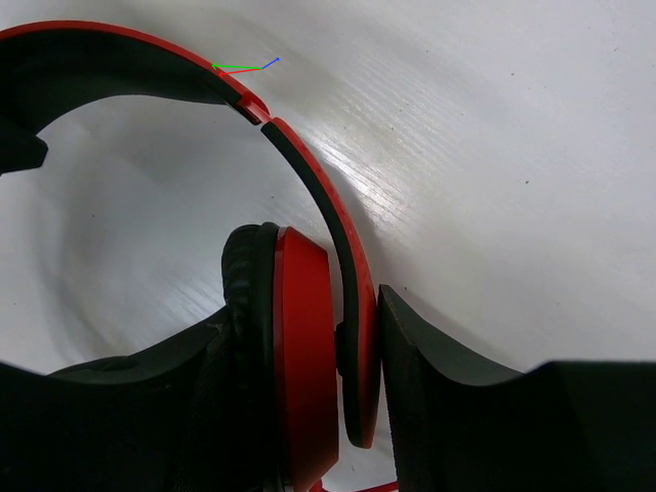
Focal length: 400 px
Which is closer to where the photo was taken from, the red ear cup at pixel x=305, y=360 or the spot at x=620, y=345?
The red ear cup at pixel x=305, y=360.
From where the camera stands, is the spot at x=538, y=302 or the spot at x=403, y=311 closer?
The spot at x=403, y=311.
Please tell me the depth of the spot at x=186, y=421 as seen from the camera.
Around 7.2 cm.
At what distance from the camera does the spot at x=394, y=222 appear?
Around 17.5 cm.
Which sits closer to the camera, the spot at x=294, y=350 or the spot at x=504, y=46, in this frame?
The spot at x=294, y=350.
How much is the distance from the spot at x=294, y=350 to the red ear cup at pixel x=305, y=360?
Around 0.4 cm.
